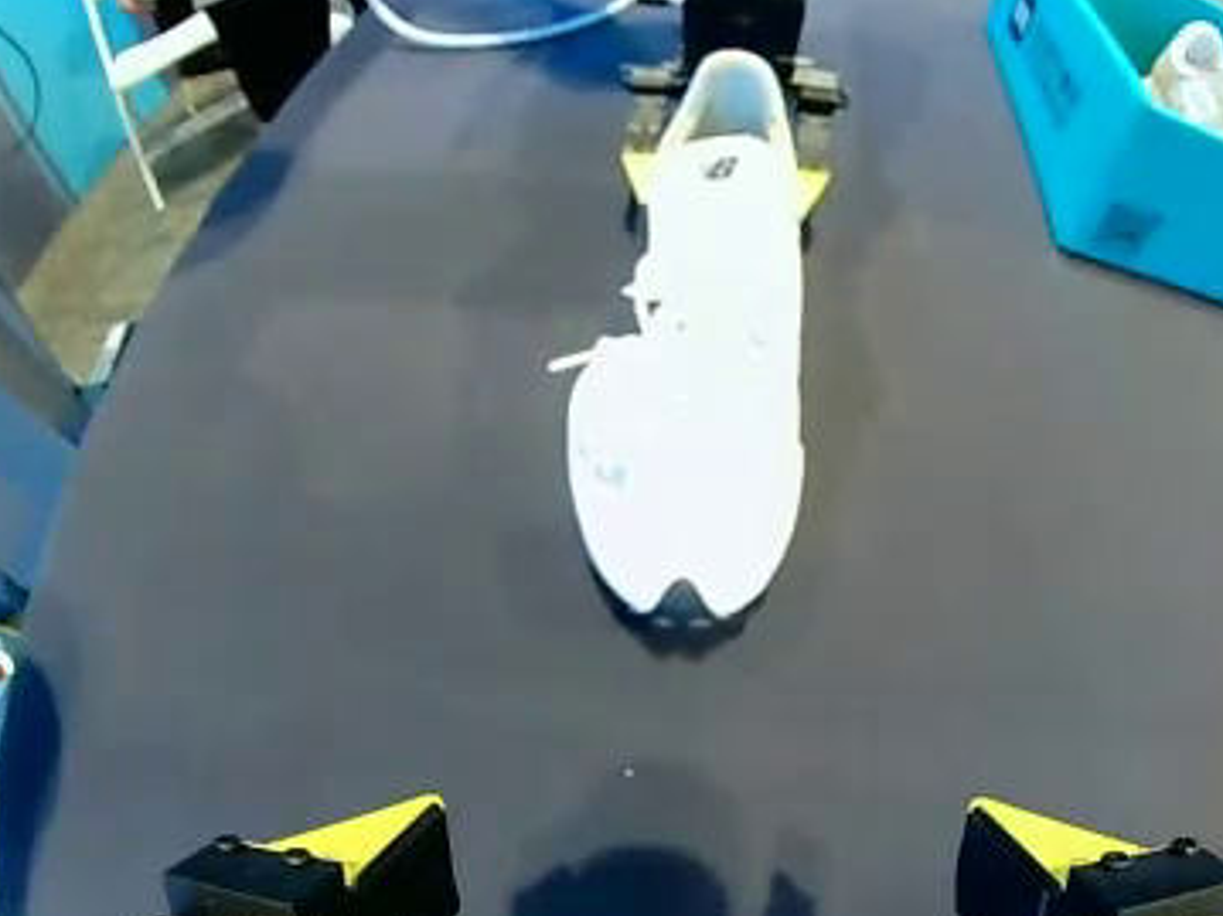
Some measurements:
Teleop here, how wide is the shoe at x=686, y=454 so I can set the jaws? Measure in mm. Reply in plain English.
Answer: In reality, the shoe at x=686, y=454 is 84 mm wide.
